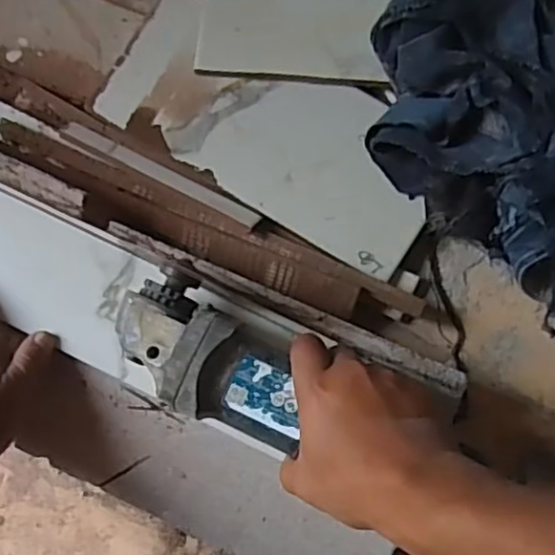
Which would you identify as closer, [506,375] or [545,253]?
[545,253]

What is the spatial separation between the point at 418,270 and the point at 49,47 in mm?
379

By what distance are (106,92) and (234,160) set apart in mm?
128

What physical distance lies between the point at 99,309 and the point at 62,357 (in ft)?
0.16

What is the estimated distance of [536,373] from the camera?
568 mm

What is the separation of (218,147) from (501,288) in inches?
10.45

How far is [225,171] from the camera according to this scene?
575mm

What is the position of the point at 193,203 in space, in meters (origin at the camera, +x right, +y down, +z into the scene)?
(-0.071, -0.060, 0.567)

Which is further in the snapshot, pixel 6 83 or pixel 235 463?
pixel 6 83

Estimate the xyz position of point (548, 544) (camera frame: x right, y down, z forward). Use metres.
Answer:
(0.121, 0.120, 0.298)

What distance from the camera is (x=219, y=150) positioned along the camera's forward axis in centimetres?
57.9

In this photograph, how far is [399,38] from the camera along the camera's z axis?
0.53m

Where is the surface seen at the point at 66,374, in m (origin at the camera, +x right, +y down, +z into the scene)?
(-0.165, 0.076, 0.508)

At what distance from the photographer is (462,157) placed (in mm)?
533

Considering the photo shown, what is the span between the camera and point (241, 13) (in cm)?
59.1

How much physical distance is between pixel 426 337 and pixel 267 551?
0.723 feet

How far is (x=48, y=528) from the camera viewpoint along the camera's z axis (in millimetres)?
569

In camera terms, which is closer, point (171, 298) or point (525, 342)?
point (171, 298)

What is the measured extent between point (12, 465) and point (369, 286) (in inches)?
13.91

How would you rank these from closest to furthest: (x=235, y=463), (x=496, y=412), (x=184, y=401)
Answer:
1. (x=184, y=401)
2. (x=235, y=463)
3. (x=496, y=412)

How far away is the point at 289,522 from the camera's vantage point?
0.49m

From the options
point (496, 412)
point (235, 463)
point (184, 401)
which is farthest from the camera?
point (496, 412)

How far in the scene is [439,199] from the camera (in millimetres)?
555
